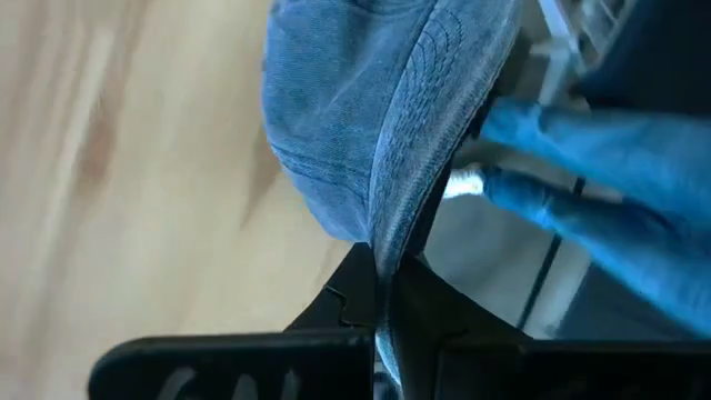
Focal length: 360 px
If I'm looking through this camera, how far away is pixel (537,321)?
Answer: 1887 millimeters
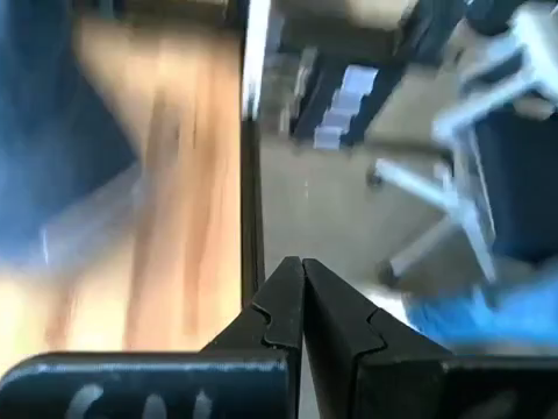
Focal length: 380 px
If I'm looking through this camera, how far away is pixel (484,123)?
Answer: 1044 millimeters
